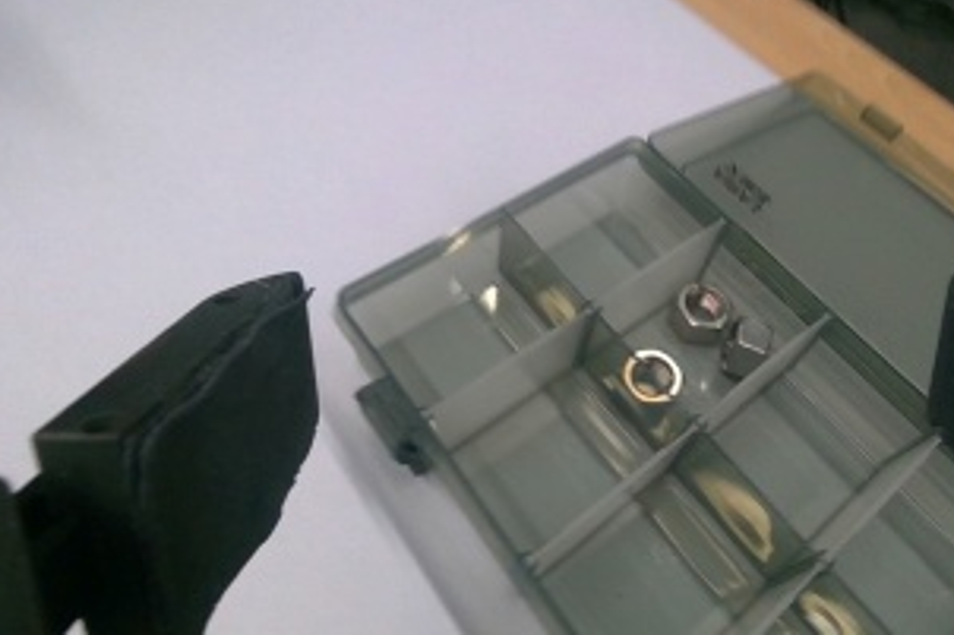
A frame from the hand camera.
(1) Check whether the steel hex nut at 699,311 measures more than 50 mm from side to side. Return a boolean.
Solution: False
(2) From where this photo was taken, how far away is the steel hex nut at 699,311 (mm)?
Solution: 269 mm.
